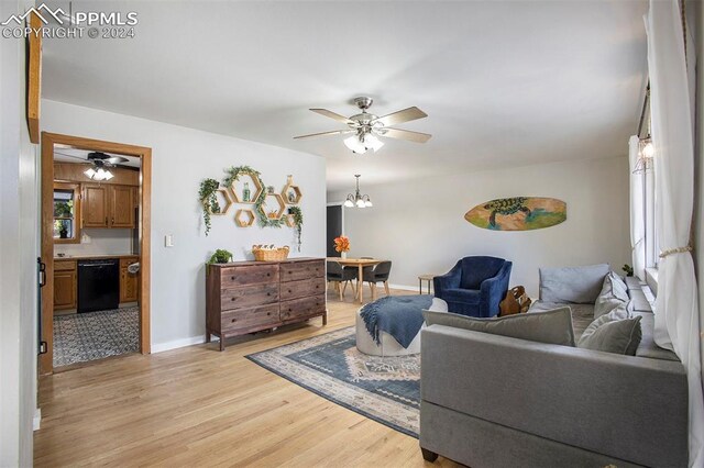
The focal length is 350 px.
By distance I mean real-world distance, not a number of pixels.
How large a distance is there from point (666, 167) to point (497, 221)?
5.26m

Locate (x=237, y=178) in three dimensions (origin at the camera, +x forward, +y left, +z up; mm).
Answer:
(4383, 1440, 696)

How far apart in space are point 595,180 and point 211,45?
19.5 ft

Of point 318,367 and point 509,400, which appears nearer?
point 509,400

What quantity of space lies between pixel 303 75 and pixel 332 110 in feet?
2.47

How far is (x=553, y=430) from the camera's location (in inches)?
61.2

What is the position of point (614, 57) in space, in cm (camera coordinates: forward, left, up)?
(242, -181, 122)

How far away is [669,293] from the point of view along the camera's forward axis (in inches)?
59.4

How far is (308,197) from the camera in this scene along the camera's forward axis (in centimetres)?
523

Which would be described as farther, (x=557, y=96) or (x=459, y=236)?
(x=459, y=236)

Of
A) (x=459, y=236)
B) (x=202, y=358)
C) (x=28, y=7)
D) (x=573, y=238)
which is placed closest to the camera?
(x=28, y=7)

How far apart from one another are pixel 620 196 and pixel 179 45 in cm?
627

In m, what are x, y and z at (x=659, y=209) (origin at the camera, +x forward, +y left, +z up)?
(1.70, -1.49, 0.12)

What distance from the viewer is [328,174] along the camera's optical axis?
23.0 feet

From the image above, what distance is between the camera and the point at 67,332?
452cm

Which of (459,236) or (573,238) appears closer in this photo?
(573,238)

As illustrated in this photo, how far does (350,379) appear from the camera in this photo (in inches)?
118

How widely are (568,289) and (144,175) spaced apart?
486cm

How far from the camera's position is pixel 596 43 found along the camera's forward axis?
224 cm

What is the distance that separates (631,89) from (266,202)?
13.2 feet

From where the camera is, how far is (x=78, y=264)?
5.60 metres

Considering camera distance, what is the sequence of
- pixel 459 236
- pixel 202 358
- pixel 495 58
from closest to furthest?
pixel 495 58 → pixel 202 358 → pixel 459 236

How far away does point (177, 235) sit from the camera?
392 cm
